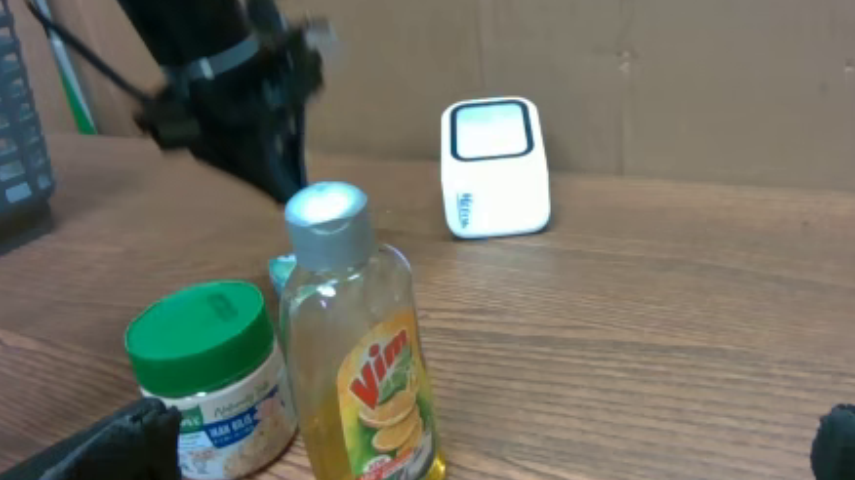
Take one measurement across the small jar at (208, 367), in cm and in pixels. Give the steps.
Real size ≈ 10.1 cm
Endpoints: (183, 290), (245, 475)
Apparent size = sqrt((245 - 183)^2 + (475 - 290)^2) = 195 px
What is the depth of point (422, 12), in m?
0.66
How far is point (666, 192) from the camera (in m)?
0.60
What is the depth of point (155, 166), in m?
0.78
